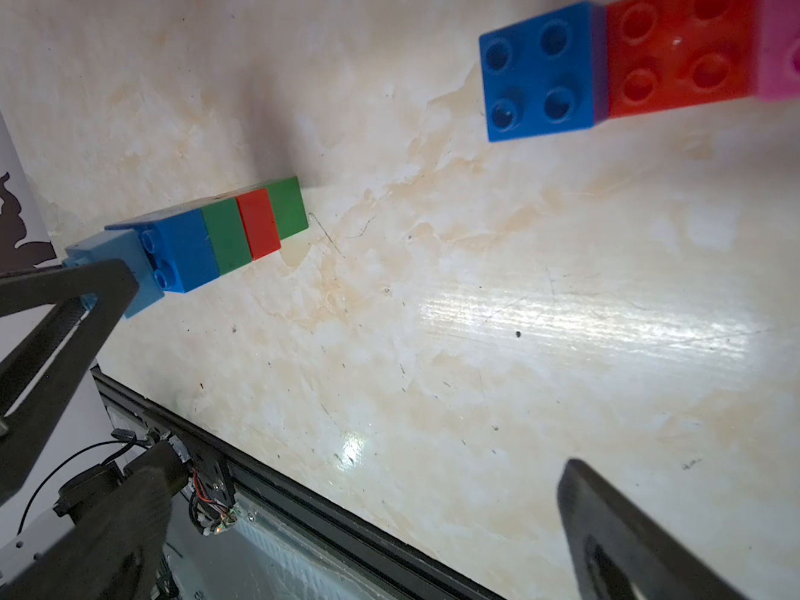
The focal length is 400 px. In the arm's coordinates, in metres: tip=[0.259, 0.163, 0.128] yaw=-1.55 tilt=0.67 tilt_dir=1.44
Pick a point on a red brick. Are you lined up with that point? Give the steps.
Red brick: pixel (679, 57)
Going straight down, the gripper lands at: (529, 298)
Gap right in the picture: about 0.035 m
Gap up in the picture: about 0.090 m
Picture right, in the arm's axes = (cos(yaw), sin(yaw)) = (cos(-1.55), sin(-1.55)) = (0.021, -1.000)
Picture up, in the arm's axes = (-sin(yaw), cos(yaw)) = (1.000, 0.021)
Move = gap right * picture right + gap up * picture up = 0.035 * (0.021, -1.000) + 0.090 * (1.000, 0.021) = (0.091, -0.033) m
Goal = tip + move = (0.259, 0.163) + (0.091, -0.033) = (0.350, 0.130) m
Distance to move = sqrt(0.091^2 + (-0.033)^2) = 0.097 m
Lined up (within 0.02 m)? 0.097 >= 0.02, so no
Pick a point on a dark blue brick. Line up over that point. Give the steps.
Dark blue brick: pixel (539, 72)
Going straight down, the gripper lands at: (529, 298)
Gap right in the picture: about 0.003 m
Gap up in the picture: about 0.087 m
Picture right, in the arm's axes = (cos(yaw), sin(yaw)) = (cos(-1.55), sin(-1.55)) = (0.021, -1.000)
Picture up, in the arm's axes = (-sin(yaw), cos(yaw)) = (1.000, 0.021)
Move = gap right * picture right + gap up * picture up = 0.003 * (0.021, -1.000) + 0.087 * (1.000, 0.021) = (0.087, -0.001) m
Goal = tip + move = (0.259, 0.163) + (0.087, -0.001) = (0.346, 0.162) m
Distance to move = sqrt(0.087^2 + (-0.001)^2) = 0.087 m
Lined up before the move (within 0.02 m)? 0.087 >= 0.02, so no
